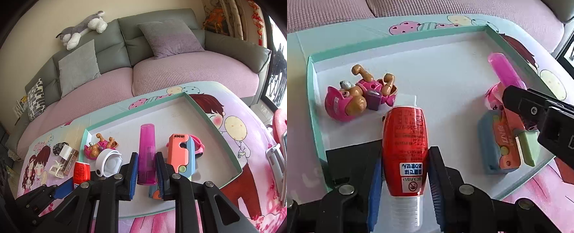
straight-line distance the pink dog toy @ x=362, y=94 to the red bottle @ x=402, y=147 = 105 mm
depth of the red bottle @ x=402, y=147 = 108 mm
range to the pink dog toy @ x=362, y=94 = 191 mm
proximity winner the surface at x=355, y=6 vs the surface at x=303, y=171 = The surface at x=303, y=171
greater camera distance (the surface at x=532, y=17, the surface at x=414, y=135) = The surface at x=532, y=17
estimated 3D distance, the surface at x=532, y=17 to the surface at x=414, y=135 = 688 mm
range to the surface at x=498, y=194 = 188 mm
